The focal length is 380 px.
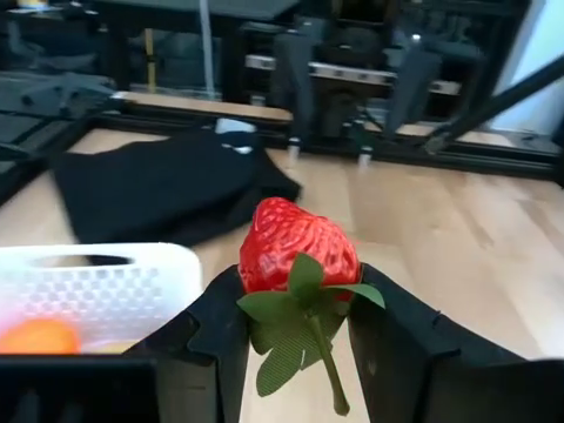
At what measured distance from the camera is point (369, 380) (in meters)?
0.08

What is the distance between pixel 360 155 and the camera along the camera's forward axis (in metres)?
0.58

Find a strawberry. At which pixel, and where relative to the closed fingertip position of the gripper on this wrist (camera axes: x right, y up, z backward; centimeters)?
[296, 246], offset (-0.2, 1.2, 2.4)

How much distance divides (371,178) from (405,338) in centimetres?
49.3

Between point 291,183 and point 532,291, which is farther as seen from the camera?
point 291,183

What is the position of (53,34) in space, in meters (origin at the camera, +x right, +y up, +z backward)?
(-1.581, 1.223, -2.548)

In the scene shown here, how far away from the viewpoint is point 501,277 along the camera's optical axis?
39.4 centimetres

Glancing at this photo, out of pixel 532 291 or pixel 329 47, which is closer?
pixel 329 47

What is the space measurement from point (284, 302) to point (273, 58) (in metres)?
0.27

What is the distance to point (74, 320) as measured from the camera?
0.840 feet

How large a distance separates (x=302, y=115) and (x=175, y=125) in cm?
34.4

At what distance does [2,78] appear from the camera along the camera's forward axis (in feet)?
9.83

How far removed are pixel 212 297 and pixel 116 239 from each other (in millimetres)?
299

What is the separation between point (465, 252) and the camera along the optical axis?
0.43 meters

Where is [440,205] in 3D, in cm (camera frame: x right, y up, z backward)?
(20.5, 0.8, -50.3)

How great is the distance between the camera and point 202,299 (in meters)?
0.08

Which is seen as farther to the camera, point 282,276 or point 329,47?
point 329,47

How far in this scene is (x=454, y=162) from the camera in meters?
0.59
